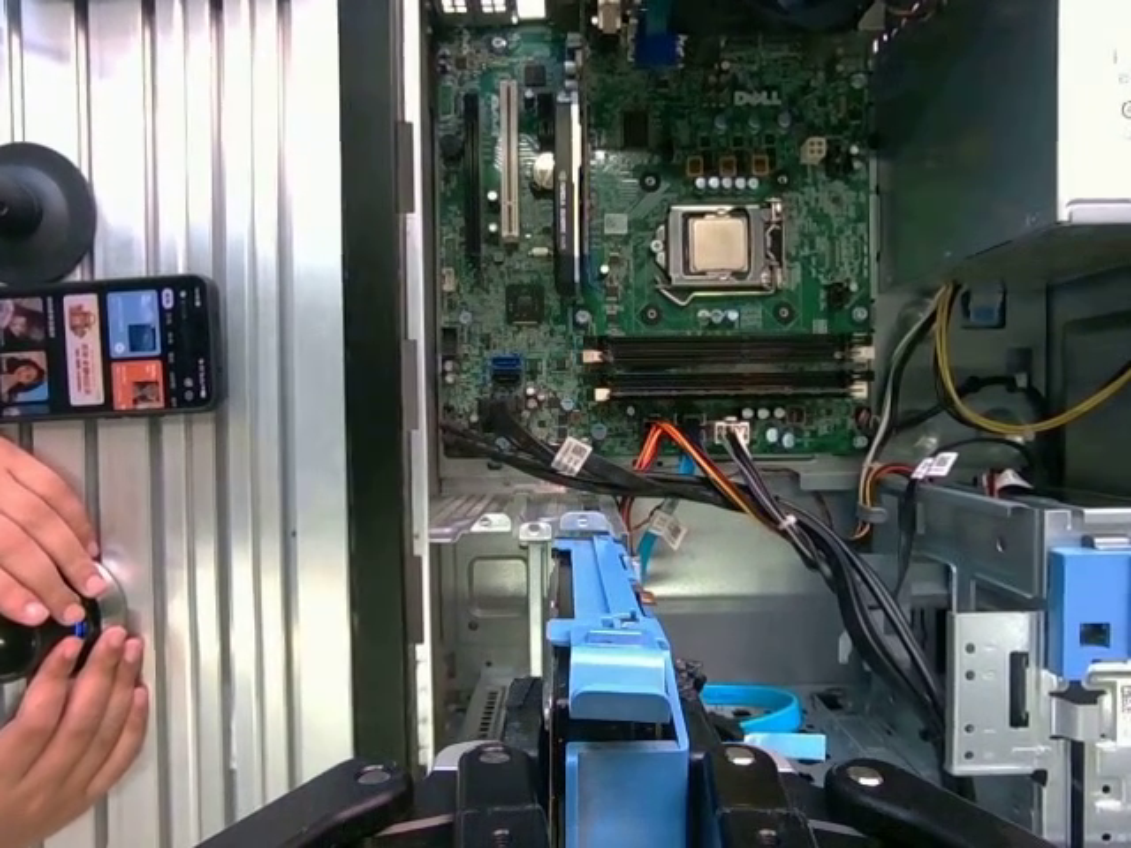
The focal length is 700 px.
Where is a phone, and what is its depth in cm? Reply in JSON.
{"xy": [106, 345], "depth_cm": 40.0}
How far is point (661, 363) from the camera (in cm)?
38.8
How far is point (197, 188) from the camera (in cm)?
41.1
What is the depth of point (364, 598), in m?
0.241
